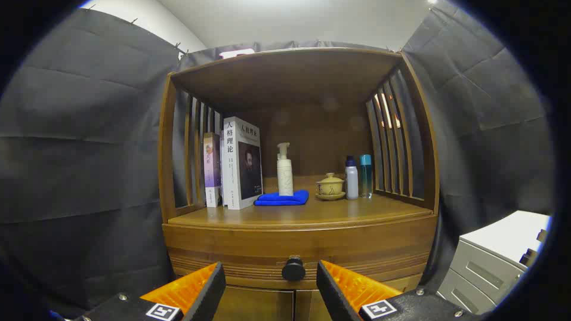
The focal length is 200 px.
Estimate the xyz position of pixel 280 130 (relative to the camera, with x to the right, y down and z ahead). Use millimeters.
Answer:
(-15, -118, 660)

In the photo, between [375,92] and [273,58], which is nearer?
[273,58]

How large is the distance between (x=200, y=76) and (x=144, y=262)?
940 millimetres

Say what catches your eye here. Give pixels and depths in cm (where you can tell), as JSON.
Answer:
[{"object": "countertop", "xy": [309, 212]}, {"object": "folded blue cloth", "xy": [283, 198], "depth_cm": 49.2}, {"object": "lidded tea cup", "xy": [330, 187], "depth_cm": 50.1}, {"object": "white pump bottle", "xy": [284, 172], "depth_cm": 53.8}]

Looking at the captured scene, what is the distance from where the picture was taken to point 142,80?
825 mm

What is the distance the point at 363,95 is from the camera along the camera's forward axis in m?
0.57

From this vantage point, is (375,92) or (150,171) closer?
(375,92)

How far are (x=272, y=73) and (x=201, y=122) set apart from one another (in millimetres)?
254

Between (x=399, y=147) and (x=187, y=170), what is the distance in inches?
21.51

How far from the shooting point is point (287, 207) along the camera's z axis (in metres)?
0.43

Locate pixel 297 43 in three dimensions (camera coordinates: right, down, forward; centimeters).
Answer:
(11.6, -101.9, 122.5)

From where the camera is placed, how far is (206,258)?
0.28 meters

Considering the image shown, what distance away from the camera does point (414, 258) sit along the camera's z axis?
244 millimetres

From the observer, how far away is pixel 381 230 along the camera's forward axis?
263 millimetres

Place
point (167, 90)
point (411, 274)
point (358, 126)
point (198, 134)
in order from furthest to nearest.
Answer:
point (358, 126) → point (198, 134) → point (167, 90) → point (411, 274)

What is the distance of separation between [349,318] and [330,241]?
8.50 inches

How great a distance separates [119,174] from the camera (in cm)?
65.0

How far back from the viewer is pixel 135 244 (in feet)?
2.02
